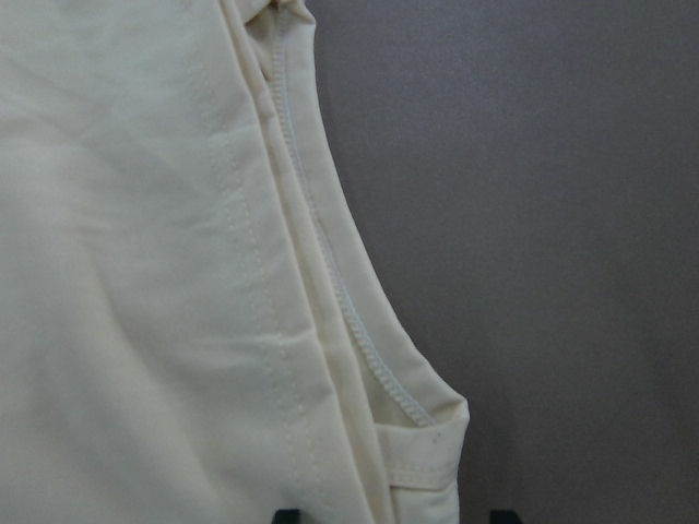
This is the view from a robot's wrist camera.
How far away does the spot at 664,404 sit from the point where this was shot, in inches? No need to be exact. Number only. 6
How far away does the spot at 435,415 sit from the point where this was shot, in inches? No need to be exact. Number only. 6
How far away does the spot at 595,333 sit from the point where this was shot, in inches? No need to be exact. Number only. 7
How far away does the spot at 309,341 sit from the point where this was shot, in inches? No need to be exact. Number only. 6
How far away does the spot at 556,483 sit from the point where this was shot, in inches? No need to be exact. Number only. 6
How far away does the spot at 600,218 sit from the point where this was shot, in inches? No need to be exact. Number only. 7
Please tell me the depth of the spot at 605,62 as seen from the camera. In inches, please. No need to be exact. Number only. 7
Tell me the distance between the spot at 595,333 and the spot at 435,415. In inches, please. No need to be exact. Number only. 2
